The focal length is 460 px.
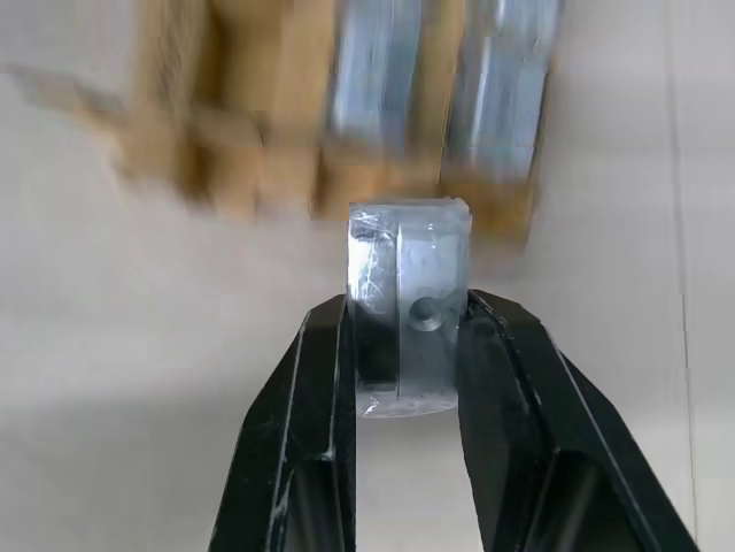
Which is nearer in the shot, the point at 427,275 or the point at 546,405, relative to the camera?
the point at 546,405

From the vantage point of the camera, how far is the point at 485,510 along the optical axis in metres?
0.069

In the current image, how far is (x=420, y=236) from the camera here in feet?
0.287

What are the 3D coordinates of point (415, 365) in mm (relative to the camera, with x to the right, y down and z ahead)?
(11, 18, 91)

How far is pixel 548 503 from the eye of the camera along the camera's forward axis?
6.0cm

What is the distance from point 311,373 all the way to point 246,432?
0.041ft

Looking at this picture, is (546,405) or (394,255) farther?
(394,255)

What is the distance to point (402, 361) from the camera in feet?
0.299

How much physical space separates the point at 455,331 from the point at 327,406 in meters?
0.037

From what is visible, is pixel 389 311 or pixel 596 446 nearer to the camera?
pixel 596 446

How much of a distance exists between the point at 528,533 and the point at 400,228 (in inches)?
2.12

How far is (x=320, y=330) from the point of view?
78 mm

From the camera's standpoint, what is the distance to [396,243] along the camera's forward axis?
3.45 inches

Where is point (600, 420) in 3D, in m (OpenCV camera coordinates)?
(0.032, 0.019, 0.061)

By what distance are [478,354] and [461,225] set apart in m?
0.027

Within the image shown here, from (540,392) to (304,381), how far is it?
0.033 m

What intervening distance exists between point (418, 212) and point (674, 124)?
0.228 metres

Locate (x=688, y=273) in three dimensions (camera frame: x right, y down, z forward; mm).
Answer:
(175, -2, 239)

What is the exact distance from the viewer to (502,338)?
7.3cm

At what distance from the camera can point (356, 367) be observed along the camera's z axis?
0.304 feet

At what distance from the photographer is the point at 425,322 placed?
0.090 meters
